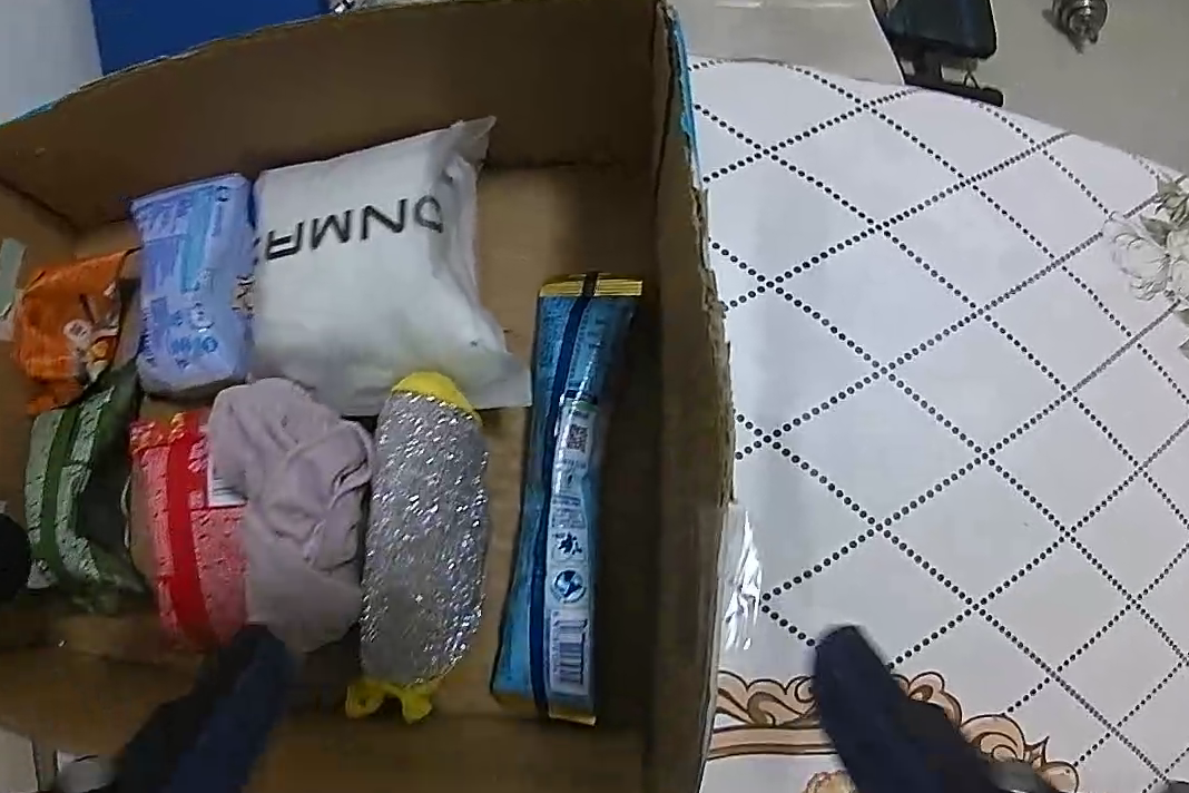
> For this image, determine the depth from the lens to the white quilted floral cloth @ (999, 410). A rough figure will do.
10 inches
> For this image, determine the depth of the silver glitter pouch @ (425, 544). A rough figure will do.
9 inches
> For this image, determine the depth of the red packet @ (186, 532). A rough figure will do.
10 inches
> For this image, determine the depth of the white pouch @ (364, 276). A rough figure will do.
9 inches
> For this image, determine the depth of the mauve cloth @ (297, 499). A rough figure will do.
9 inches
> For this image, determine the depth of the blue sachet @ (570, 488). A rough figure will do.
10 inches
